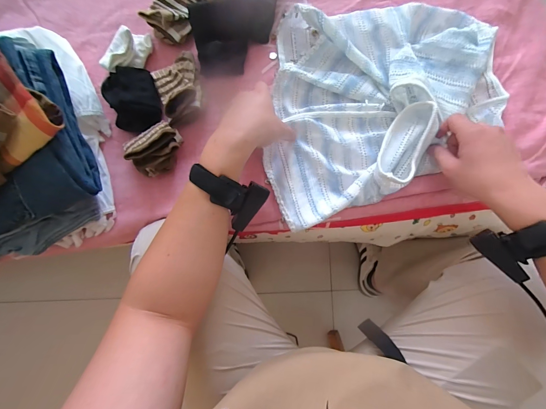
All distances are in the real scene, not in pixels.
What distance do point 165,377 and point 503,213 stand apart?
422mm

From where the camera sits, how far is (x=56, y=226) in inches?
16.46

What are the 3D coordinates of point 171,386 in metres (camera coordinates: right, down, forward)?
(-0.095, 0.170, 0.249)

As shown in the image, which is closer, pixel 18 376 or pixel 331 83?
pixel 331 83

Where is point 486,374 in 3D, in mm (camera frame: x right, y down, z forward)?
(306, 244, 381)

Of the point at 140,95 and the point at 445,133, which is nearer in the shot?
the point at 445,133

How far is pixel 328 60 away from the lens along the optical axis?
473mm

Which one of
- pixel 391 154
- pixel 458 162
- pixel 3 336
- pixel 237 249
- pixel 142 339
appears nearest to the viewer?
pixel 142 339

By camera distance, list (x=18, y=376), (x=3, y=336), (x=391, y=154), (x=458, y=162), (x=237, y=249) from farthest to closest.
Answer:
(x=18, y=376) → (x=3, y=336) → (x=237, y=249) → (x=391, y=154) → (x=458, y=162)

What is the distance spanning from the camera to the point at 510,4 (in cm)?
47.8

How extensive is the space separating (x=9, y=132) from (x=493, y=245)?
63.0 centimetres

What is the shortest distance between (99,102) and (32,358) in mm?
1314

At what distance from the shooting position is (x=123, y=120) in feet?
1.504

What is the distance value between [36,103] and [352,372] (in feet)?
1.750

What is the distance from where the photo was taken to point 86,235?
1.507 ft

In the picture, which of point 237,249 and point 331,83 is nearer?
point 331,83

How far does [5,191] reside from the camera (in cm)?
36.2

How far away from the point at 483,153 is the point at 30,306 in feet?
4.915

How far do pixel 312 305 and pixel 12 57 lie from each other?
3.025 ft

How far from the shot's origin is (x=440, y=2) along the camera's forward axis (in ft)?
1.578

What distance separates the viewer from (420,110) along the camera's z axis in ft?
1.395

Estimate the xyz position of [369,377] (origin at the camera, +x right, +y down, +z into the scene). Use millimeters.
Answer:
(127, 229, 352)

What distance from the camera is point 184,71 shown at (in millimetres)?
463
